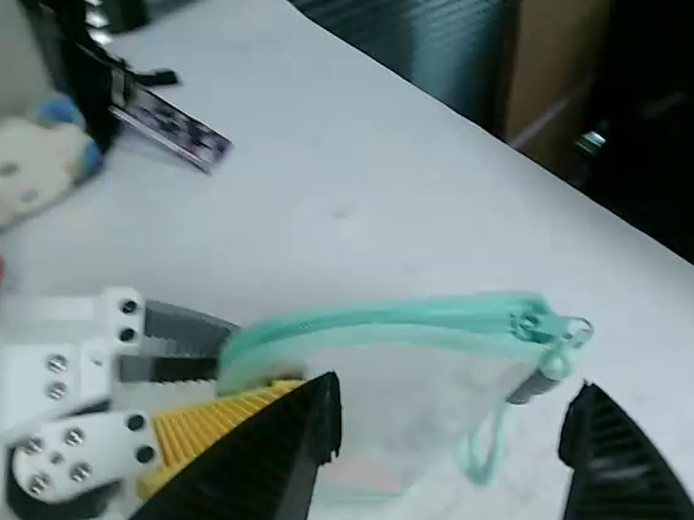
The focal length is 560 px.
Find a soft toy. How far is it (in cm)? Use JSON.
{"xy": [30, 160], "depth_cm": 44.7}
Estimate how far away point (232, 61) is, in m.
0.639
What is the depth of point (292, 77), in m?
0.631
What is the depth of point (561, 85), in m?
1.281
